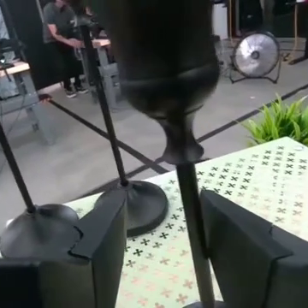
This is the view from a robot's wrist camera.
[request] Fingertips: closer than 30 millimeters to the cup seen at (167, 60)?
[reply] no
